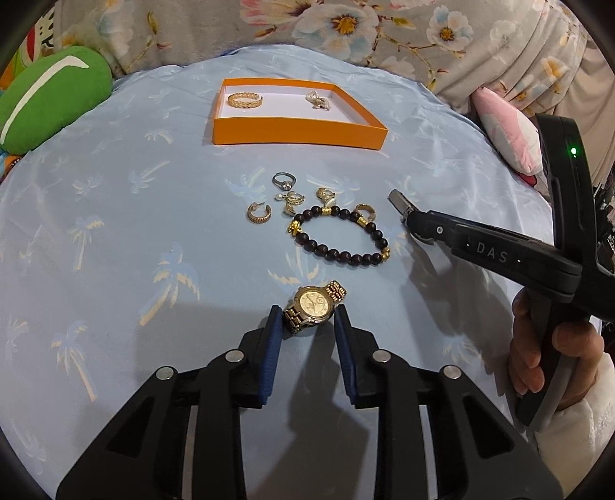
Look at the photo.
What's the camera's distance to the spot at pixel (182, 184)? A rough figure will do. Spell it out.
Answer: one hundred seventy-eight millimetres
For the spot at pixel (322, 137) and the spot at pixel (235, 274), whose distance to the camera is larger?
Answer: the spot at pixel (322, 137)
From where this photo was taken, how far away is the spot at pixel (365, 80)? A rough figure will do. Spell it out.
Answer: four hundred forty-four millimetres
